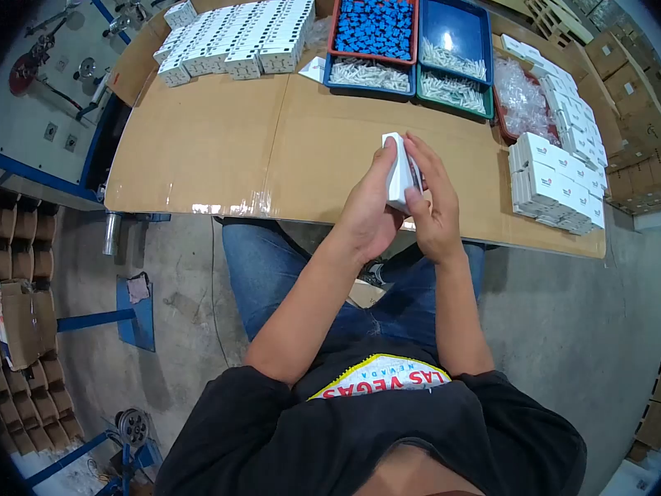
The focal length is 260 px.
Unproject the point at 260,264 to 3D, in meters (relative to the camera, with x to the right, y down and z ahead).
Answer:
(-0.149, 0.034, 0.529)

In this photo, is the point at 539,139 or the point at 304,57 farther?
the point at 304,57

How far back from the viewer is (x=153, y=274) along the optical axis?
124.9 centimetres

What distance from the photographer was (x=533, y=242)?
0.53 metres

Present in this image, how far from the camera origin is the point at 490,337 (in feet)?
3.87

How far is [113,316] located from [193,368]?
739mm

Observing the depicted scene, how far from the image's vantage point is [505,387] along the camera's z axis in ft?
0.84

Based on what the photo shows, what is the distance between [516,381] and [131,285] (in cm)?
255.7

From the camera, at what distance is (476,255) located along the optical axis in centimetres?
56.1

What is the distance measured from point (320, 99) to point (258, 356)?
1.890 ft

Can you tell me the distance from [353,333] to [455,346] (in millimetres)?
183

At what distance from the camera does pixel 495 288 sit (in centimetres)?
120.3

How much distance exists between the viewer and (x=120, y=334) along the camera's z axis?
1.22 metres

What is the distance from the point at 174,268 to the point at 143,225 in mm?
345

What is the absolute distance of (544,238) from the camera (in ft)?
1.74

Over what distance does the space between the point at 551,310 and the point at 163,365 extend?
251.0 cm

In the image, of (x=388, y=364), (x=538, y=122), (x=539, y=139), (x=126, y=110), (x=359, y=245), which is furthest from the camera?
(x=126, y=110)

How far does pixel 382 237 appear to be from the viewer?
0.957ft

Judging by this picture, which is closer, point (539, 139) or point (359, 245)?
point (359, 245)

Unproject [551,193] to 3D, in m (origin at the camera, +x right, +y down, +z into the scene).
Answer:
(0.504, -0.129, 0.406)

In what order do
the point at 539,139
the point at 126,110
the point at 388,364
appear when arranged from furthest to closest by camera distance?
1. the point at 126,110
2. the point at 539,139
3. the point at 388,364

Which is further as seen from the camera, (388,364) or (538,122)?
(538,122)

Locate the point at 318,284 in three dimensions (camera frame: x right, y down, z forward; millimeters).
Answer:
(-15, 43, 296)
